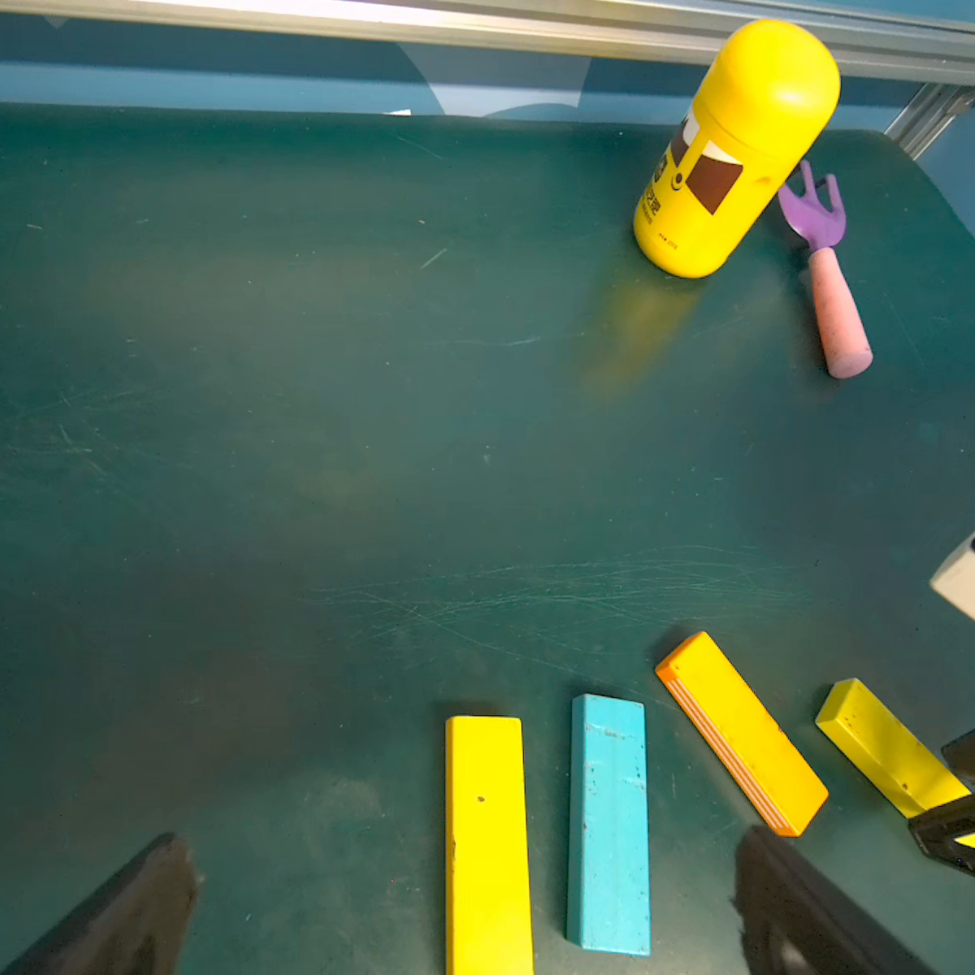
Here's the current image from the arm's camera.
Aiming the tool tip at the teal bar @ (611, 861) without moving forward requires 0.06 meters right and 0.12 meters down.
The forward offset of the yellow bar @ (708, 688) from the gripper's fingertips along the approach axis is 0.13 meters.
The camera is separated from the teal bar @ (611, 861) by 0.21 meters.
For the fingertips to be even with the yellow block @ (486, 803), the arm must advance 0.08 meters.
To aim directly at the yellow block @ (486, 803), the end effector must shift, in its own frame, down.
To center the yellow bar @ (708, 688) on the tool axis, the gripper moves 0.11 meters right and 0.09 meters down.
